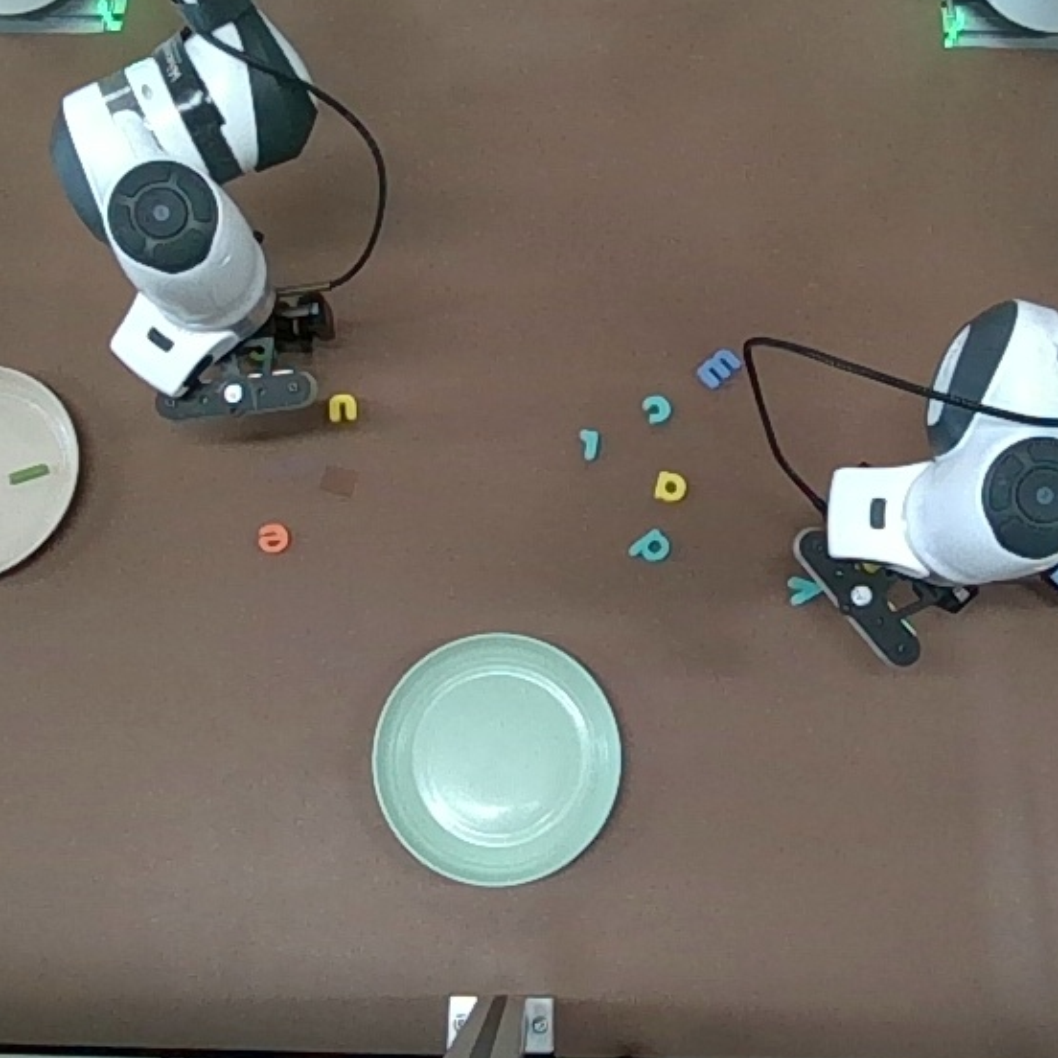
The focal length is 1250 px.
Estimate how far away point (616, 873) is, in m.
1.002
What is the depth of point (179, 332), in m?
0.924
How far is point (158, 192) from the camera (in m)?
0.787
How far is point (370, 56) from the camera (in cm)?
125.7
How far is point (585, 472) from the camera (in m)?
1.112
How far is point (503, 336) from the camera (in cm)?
115.4
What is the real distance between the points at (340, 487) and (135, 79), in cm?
40.3
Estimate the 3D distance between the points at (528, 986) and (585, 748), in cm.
18.7
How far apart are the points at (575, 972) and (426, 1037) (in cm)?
12.5
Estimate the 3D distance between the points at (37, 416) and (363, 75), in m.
0.459
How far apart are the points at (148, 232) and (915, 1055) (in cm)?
82.6
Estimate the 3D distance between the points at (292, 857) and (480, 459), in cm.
37.1
